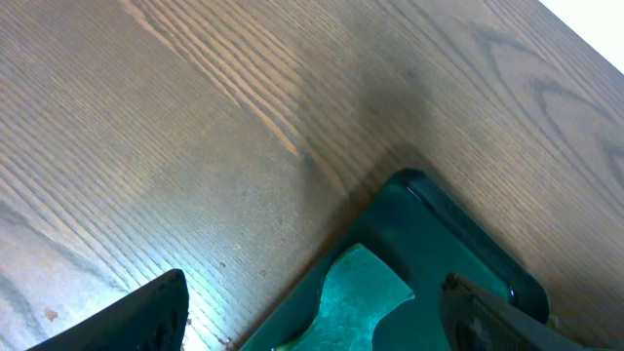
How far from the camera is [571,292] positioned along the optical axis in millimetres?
328

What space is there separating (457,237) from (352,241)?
4.22 inches

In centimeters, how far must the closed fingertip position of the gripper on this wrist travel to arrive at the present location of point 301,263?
19.8

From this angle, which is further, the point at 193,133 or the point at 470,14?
the point at 470,14

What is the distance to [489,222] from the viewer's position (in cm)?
32.6

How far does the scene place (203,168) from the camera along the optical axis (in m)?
0.29

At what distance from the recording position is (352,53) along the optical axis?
0.33 metres

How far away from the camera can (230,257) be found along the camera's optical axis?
10.95 inches

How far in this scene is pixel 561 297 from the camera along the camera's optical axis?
0.33 m

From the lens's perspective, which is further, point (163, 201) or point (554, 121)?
point (554, 121)

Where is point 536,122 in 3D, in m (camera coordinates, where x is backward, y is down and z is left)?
(-0.357, -0.061, -0.252)

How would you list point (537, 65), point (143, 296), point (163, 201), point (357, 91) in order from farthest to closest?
point (537, 65) > point (357, 91) > point (163, 201) > point (143, 296)

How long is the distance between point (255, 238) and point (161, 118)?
0.458 ft

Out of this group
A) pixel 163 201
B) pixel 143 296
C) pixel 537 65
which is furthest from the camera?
pixel 537 65

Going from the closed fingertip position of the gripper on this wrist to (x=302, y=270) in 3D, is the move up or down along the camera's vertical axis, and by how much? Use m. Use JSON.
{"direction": "down", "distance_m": 0.052}

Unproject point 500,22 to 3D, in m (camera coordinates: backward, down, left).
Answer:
(-0.372, -0.182, -0.221)

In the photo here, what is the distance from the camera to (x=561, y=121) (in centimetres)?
36.3

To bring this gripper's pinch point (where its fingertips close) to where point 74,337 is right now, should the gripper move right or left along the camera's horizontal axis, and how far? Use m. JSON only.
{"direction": "left", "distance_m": 0.043}

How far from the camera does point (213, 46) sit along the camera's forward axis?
309 mm

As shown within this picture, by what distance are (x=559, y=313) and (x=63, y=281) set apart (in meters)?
0.46

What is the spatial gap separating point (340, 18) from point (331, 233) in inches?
8.93

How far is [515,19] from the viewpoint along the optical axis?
377mm

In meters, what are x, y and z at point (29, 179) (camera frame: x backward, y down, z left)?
(-0.262, 0.003, 0.239)

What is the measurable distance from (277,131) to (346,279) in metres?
0.15

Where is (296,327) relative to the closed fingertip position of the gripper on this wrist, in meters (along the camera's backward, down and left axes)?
(-0.174, 0.095, 0.014)

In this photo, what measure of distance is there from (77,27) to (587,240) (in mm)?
560

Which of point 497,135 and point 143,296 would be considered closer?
point 143,296
